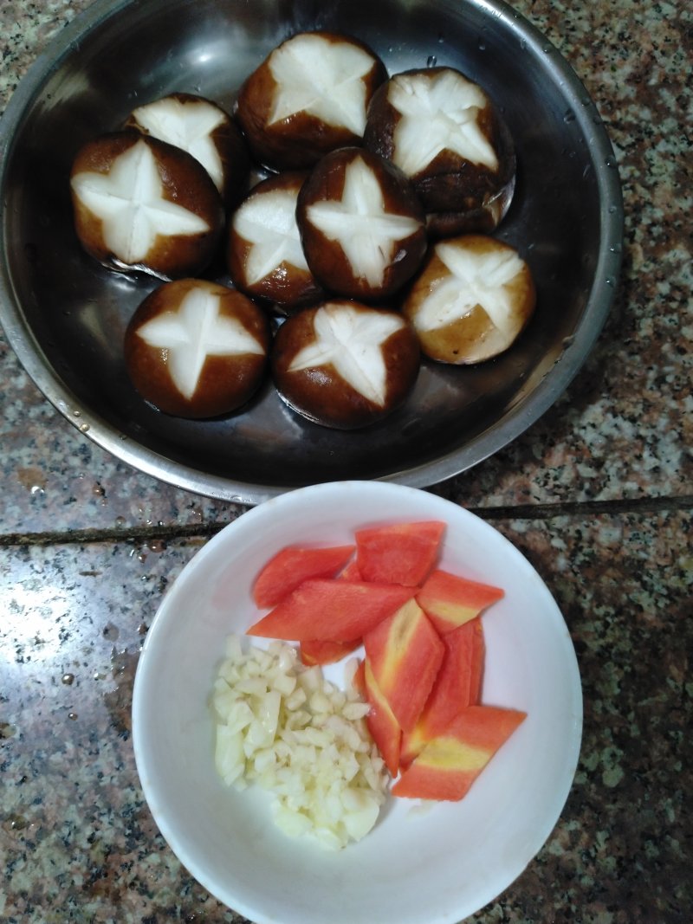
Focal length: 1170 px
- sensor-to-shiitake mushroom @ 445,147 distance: 36.0 cm
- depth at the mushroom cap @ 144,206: 35.7 cm
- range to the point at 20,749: 37.0 cm
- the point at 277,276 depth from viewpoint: 36.7 cm
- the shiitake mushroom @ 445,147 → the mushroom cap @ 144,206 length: 9.4 cm
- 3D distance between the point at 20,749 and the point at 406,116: 23.3 cm
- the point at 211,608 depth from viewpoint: 33.7 cm
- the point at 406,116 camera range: 36.2 cm
